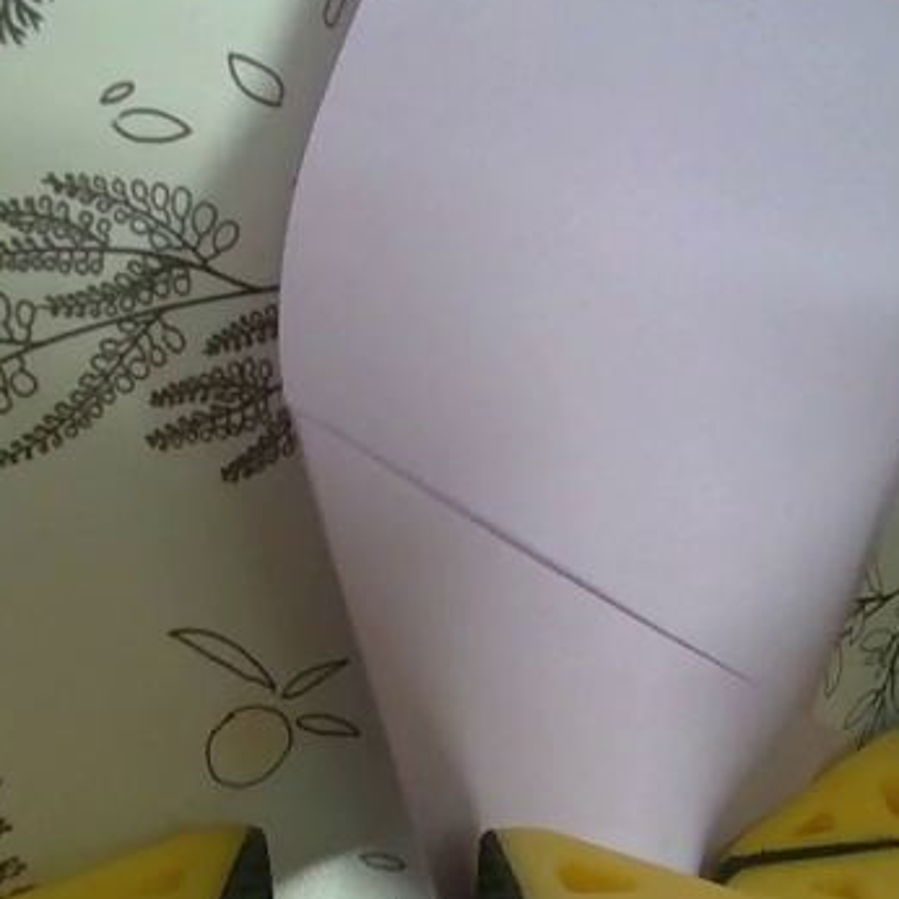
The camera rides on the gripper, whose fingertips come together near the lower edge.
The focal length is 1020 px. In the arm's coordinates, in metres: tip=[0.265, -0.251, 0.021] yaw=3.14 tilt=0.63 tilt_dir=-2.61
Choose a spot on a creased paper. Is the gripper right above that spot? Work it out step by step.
Creased paper: at (658, 268)
Going straight down, the gripper lands at: (334, 842)
Error right in the image ≈ 0.040 m
Error up in the image ≈ 0.056 m
Image right, in the arm's axes = (cos(yaw), sin(yaw)) = (cos(3.14), sin(3.14)) = (-1.000, 0.002)
Image up, in the arm's axes = (-sin(yaw), cos(yaw)) = (-0.002, -1.000)
Move = error right × image right + error up × image up = 0.040 × (-1.000, 0.002) + 0.056 × (-0.002, -1.000) = (-0.040, -0.056) m
Goal = tip + move = (0.265, -0.251) + (-0.040, -0.056) = (0.225, -0.307) m
Distance to move = √((-0.040)² + (-0.056)²) = 0.069 m
Lined up (within 0.02 m)? 0.069 ≥ 0.02, so no
